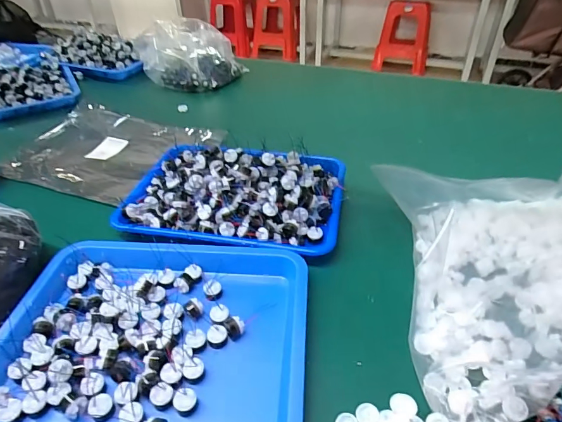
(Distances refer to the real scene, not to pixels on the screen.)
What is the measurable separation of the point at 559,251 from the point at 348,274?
28.0 centimetres

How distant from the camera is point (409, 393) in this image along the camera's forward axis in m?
0.395

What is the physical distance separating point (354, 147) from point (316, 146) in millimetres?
122

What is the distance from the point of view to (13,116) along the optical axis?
956mm

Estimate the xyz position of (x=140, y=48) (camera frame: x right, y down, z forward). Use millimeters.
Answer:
(-429, -495, 1216)

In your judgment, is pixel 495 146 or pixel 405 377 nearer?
pixel 405 377

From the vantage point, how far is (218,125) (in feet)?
3.637

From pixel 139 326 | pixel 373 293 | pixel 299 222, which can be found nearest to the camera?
pixel 139 326

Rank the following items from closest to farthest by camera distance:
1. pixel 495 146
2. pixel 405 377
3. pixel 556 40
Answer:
pixel 405 377
pixel 495 146
pixel 556 40

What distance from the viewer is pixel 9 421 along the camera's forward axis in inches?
14.89

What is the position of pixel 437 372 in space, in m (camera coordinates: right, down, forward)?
(0.159, 0.165, 0.407)

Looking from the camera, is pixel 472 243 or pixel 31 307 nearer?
pixel 31 307

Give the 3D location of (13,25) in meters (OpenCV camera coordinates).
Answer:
(-0.980, -0.678, 1.461)

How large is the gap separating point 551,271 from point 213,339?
0.428 metres

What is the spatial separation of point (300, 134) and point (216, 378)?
896 millimetres

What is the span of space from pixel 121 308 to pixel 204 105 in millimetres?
741

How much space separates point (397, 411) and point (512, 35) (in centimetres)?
272.2

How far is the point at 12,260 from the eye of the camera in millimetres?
492

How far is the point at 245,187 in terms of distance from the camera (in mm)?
594

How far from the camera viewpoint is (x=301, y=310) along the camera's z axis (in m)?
0.449

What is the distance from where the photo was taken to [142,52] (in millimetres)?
1199

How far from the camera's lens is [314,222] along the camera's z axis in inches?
23.11

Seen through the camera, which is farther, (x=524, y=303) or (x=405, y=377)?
(x=524, y=303)
